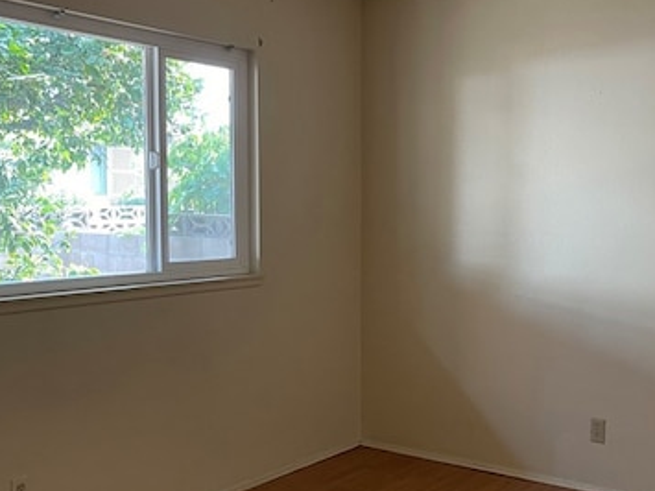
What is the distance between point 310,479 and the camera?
4.13 metres

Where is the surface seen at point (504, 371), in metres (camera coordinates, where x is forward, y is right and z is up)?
(4.15, 0.86, -0.61)

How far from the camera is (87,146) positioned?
3369 millimetres

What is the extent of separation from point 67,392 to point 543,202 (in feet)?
7.20

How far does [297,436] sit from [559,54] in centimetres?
219

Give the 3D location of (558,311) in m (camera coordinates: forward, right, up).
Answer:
(3.96, 1.06, -0.30)

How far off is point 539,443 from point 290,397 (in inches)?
47.7

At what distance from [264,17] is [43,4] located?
1.11 meters

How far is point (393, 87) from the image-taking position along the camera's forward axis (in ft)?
14.6

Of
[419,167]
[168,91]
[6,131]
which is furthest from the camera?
[419,167]

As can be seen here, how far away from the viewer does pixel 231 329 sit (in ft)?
12.8

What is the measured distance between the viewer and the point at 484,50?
413 cm

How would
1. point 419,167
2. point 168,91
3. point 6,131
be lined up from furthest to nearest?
point 419,167 > point 168,91 > point 6,131

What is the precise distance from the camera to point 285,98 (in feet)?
13.5

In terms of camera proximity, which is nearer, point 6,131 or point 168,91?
point 6,131

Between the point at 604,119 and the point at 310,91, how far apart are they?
139 cm

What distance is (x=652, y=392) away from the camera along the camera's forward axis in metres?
3.70

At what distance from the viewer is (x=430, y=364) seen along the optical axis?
174 inches

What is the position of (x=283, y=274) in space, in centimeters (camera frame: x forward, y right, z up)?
(416, -21, -14)

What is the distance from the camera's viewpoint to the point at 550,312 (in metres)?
3.99

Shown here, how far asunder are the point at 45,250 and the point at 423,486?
1.98 metres

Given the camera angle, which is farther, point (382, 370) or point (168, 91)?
point (382, 370)

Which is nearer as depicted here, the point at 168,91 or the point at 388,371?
the point at 168,91
